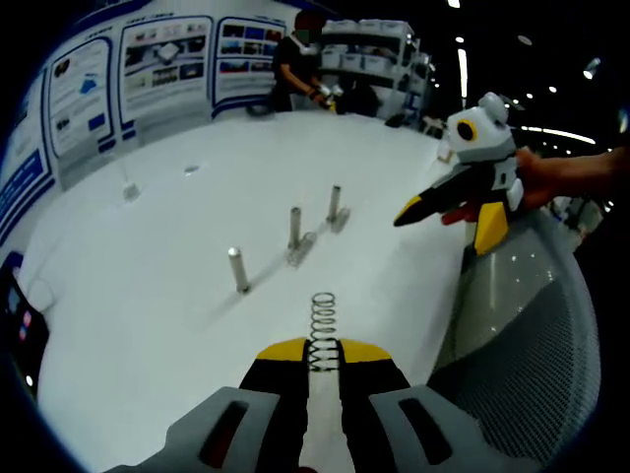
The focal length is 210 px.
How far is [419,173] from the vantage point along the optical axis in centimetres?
56.0

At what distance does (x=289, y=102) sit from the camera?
1274 millimetres

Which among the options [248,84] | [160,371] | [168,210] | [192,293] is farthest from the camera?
[248,84]

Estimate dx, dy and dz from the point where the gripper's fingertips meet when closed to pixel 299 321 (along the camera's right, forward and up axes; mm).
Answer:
(-22, 81, -21)

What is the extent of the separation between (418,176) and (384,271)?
41.7 cm

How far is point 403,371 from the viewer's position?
16.1 cm

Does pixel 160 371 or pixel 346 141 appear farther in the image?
pixel 346 141

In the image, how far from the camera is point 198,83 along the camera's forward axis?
137.4cm

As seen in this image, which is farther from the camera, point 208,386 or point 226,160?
point 226,160

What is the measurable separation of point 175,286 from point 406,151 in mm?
877

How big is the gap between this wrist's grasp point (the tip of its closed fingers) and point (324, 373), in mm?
73

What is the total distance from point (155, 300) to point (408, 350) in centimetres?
28.4

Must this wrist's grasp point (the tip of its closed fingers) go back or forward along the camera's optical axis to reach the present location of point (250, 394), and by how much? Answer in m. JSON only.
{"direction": "back", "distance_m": 0.063}

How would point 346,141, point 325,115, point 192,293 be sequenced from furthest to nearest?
point 325,115 → point 346,141 → point 192,293

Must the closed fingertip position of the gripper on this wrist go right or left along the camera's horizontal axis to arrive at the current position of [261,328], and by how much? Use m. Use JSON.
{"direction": "left", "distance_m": 0.058}

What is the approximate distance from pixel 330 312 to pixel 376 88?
2.641 metres

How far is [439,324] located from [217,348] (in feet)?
0.790

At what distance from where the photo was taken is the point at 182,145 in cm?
60.5

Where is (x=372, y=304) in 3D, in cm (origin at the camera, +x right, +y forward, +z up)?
(6.0, 22.0, -6.9)

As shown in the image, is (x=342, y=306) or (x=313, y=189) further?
(x=313, y=189)

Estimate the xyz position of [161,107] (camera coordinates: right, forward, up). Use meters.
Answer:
(-1.465, 1.239, 1.251)

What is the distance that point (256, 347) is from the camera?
17.0 centimetres

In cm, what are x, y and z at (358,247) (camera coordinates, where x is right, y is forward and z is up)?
(5.6, 28.6, -0.9)

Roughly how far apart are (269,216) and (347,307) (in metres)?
0.185

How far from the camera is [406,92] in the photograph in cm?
230.3

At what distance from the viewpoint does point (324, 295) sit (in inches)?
8.77

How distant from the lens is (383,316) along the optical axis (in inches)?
8.21
